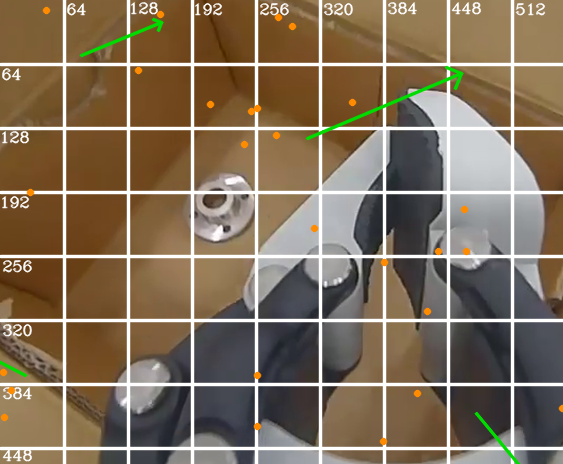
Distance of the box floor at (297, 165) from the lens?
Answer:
Looks like 44.2 cm.
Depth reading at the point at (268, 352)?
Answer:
That's 8.0 cm.
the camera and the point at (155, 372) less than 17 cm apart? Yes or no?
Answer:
yes
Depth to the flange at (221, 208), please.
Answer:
Around 41.4 cm.
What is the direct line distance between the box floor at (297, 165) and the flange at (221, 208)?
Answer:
Estimated: 7.4 cm.
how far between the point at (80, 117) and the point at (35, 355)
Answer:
14.4 cm or so.
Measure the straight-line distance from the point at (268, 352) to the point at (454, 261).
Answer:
The distance is about 3.2 cm.
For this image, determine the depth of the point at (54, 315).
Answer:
38.0 cm, roughly.
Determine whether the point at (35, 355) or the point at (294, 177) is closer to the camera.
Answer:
Closer: the point at (35, 355)
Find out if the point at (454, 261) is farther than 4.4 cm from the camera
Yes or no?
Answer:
yes
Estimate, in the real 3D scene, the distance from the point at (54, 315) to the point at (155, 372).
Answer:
Around 32.8 cm.
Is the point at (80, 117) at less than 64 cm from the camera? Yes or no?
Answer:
yes
